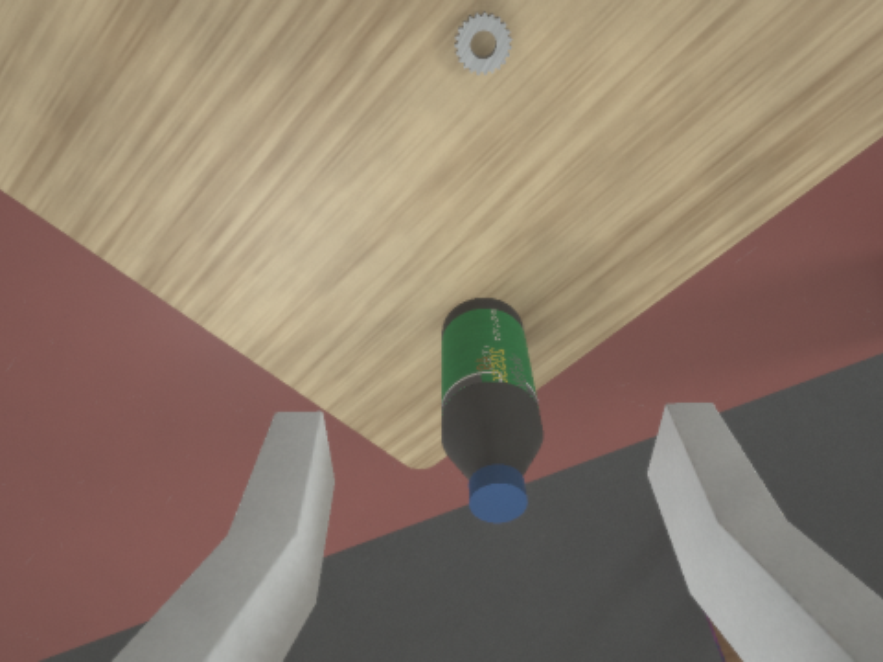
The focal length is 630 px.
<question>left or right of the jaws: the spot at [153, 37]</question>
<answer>left</answer>
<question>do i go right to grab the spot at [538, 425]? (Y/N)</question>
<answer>Y</answer>
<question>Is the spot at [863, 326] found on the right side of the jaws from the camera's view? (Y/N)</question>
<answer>Y</answer>
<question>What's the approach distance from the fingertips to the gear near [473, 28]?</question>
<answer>about 28.1 cm</answer>
